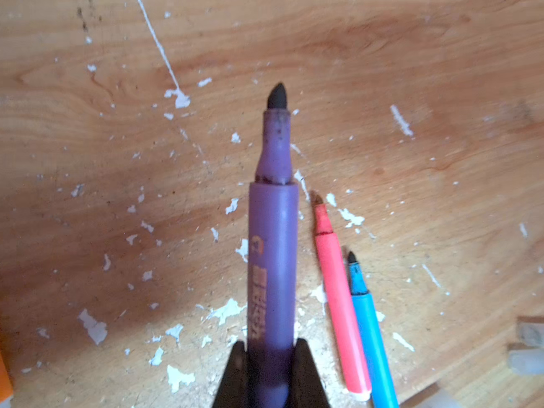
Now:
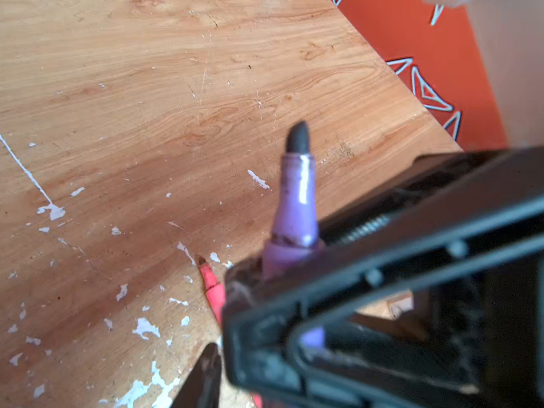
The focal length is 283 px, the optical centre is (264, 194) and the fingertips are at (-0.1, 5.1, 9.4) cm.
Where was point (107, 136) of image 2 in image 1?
[243, 23]
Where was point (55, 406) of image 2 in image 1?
[159, 295]
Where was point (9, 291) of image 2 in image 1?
[131, 171]
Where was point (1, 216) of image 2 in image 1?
[131, 90]
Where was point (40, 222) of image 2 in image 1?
[166, 107]
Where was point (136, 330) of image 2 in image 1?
[239, 250]
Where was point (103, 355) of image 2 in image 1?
[205, 263]
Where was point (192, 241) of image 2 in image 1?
[310, 174]
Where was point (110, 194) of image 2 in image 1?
[235, 94]
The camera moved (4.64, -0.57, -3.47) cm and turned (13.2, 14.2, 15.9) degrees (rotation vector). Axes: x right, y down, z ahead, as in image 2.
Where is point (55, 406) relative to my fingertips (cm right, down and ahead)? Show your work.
Same point in image 1: (159, 295)
Lens distortion: small
Without the rotation = (159, 295) rotated by (-13.2, -14.2, -15.9) degrees = (100, 442)
Parallax in x = 100 - 55 = 45 px
Pixels from centre = 100 - 264 = -164 px
Depth = (focal length × move right - pixels from centre × move ahead) / parallax = (283 × 4.64 - (-164) × (-3.47)) / 45 = (1313.12 - 569.08) / 45 = 744.04 / 45 = 16.5 cm
Right of the camera ≈ -12.2 cm
Down from the camera ≈ 11.6 cm
Offset = (right, down, depth) - fingertips = (-12.2, 11.6, 16.5) - (-0.1, 5.1, 9.4) = (-12.1, 6.5, 7.1) cm
Between the fingers? no
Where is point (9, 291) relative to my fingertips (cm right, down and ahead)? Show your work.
Same point in image 1: (131, 171)
Lens distortion: small
Without the rotation = (131, 171) rotated by (-13.2, -14.2, -15.9) degrees = (36, 294)
Parallax in x = 36 - 9 = 27 px
Pixels from centre = 36 - 264 = -228 px
Depth = (focal length × move right - pixels from centre × move ahead) / parallax = (283 × 4.64 - (-228) × (-3.47)) / 27 = (1313.12 - 791.16) / 27 = 521.96 / 27 = 19.3 cm
Right of the camera ≈ -17.5 cm
Down from the camera ≈ 6.2 cm
Offset = (right, down, depth) - fingertips = (-17.5, 6.2, 19.3) - (-0.1, 5.1, 9.4) = (-17.4, 1.1, 9.9) cm
Between the fingers? no
